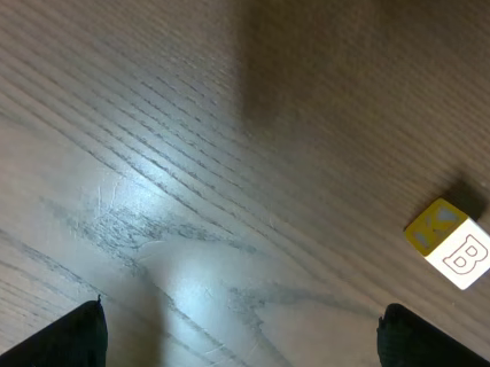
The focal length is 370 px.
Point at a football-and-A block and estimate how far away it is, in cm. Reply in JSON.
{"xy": [445, 236], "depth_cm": 18.5}
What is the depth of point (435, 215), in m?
0.201
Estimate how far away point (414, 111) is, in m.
0.193
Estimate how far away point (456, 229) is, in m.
0.183
